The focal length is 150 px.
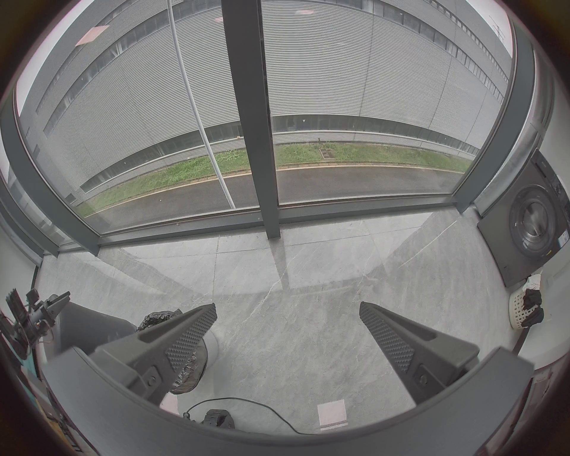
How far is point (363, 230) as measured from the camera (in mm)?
721

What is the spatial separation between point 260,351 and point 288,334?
124mm

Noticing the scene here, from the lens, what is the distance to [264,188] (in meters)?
0.46

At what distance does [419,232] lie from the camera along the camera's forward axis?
0.69 metres

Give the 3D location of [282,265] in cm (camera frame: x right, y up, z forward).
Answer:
(-0.9, -16.0, 65.0)

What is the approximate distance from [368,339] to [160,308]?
910 mm

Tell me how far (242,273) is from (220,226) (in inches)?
10.13

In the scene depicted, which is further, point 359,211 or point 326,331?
point 359,211

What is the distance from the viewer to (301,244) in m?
0.70

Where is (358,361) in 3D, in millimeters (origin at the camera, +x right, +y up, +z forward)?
(279, -497, 429)

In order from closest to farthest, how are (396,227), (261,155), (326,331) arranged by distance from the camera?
1. (261,155)
2. (326,331)
3. (396,227)

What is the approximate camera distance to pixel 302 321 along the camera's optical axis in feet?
1.73

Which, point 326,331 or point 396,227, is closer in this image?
point 326,331

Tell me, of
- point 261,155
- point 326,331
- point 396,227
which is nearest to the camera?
point 261,155

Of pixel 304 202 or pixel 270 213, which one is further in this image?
pixel 304 202

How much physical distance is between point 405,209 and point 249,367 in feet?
3.61

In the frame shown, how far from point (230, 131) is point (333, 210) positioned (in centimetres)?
56.0

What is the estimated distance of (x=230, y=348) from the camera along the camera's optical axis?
47.6cm

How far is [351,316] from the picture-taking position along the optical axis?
1.720ft

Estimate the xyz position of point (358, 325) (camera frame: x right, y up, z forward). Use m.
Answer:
(0.290, -0.377, 0.503)

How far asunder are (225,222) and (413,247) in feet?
3.20

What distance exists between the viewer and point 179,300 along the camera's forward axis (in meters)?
0.57

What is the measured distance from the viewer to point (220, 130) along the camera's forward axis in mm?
437
